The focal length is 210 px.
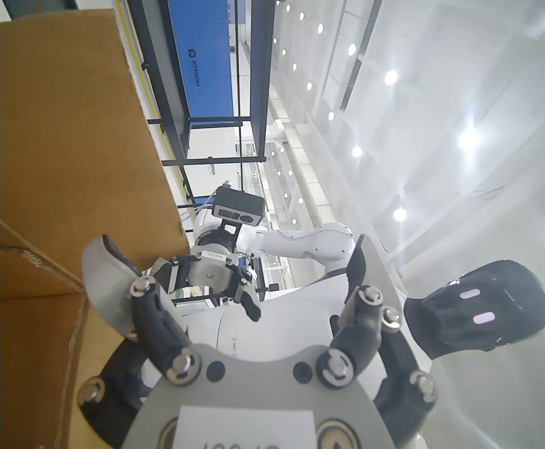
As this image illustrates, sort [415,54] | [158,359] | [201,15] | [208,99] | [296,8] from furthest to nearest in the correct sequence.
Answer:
[296,8], [415,54], [208,99], [201,15], [158,359]

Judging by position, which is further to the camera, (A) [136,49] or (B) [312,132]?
(B) [312,132]

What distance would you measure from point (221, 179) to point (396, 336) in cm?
377.2

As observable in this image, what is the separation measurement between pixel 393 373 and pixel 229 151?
3523 mm

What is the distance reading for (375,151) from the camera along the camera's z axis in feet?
13.722

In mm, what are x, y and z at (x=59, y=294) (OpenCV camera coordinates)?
(-220, 72, 209)

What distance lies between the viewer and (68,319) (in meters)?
0.197

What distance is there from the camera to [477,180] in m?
2.722

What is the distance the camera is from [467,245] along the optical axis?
289.5 cm

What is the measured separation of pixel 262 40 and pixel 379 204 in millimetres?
4508

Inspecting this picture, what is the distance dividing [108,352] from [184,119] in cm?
101.5

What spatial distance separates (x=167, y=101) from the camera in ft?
2.139

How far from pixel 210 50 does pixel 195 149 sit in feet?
4.223

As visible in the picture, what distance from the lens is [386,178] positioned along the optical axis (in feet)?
13.411

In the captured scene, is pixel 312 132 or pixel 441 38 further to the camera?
pixel 312 132

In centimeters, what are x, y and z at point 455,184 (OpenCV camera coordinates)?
(304.0, -68.0, 300.1)

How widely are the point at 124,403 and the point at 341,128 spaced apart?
5.611m

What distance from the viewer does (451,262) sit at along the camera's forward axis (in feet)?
10.276

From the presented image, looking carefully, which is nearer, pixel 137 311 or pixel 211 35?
pixel 137 311

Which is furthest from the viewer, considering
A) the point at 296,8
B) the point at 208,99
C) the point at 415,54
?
the point at 296,8

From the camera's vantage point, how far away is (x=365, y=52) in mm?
3805

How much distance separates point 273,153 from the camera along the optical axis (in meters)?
6.131

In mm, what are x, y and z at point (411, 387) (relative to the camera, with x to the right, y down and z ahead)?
(50, 53, 62)
